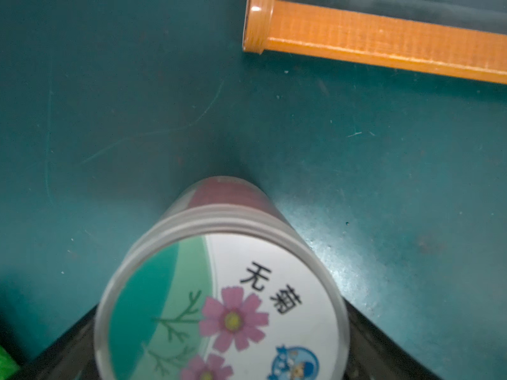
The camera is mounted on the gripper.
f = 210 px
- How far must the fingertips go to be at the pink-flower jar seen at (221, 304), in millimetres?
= 34
